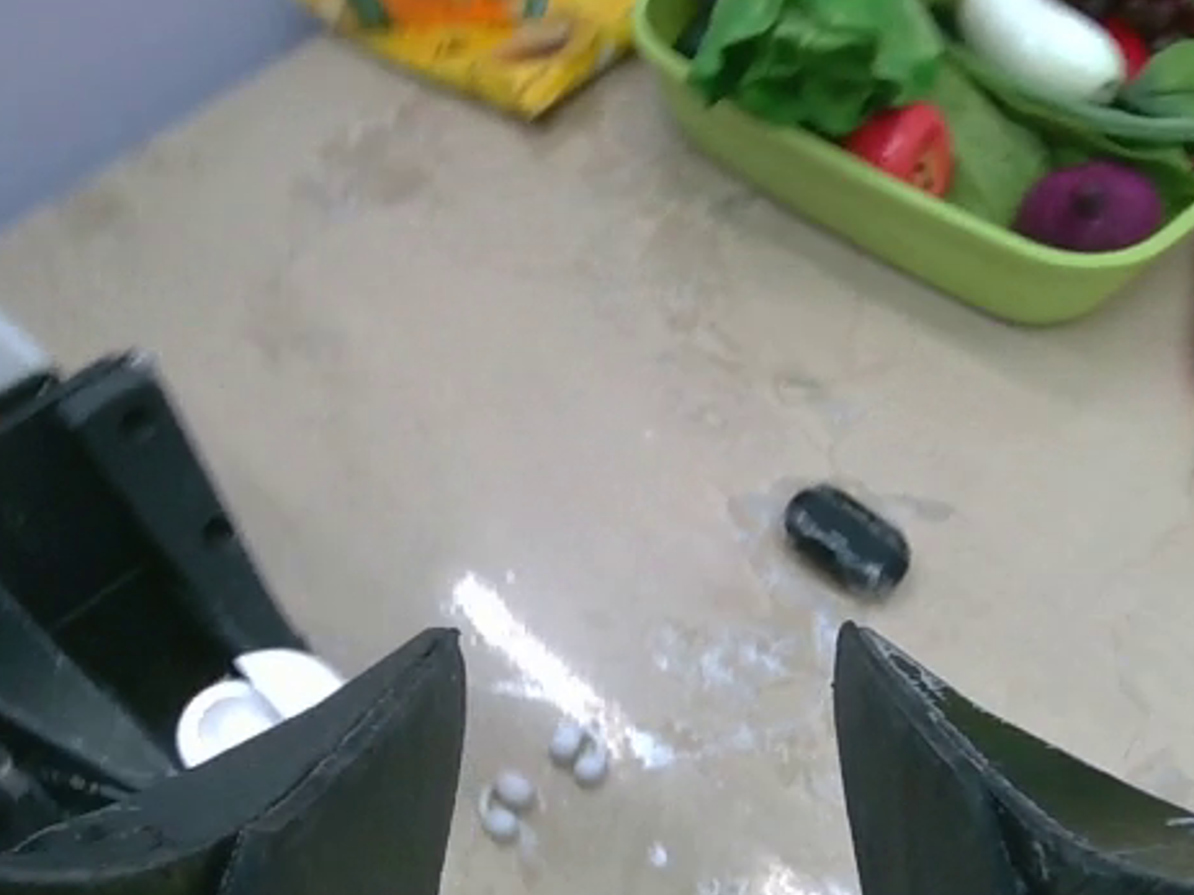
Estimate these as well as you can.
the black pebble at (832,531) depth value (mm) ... 491
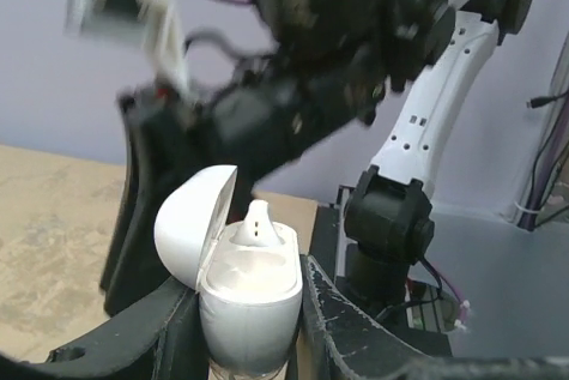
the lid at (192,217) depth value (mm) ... 108
